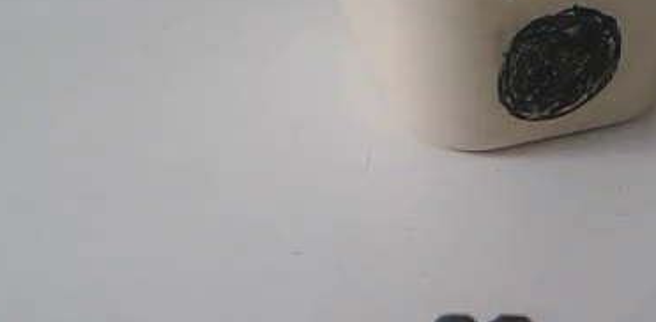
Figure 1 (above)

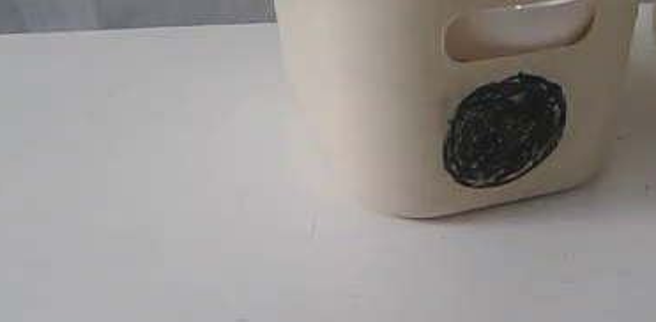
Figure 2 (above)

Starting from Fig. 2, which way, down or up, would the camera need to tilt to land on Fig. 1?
down

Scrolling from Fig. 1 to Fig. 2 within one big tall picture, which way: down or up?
up

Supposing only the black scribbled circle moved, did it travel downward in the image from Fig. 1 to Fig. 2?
yes

